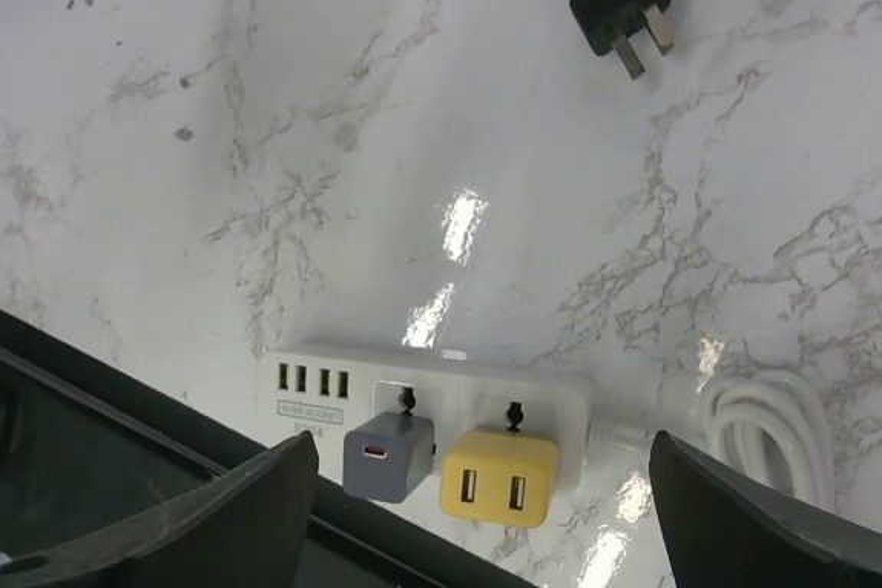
With x increasing rightward, is the step dx from the black plug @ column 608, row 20 to the image centre positive? -> No
Once the picture is rotated 180 degrees, which would have the smaller top-origin y pixel value, the yellow adapter or the black plug? -> The yellow adapter
Which way should the black plug slide to get farther from the centre of the photo, left or right? -> Right
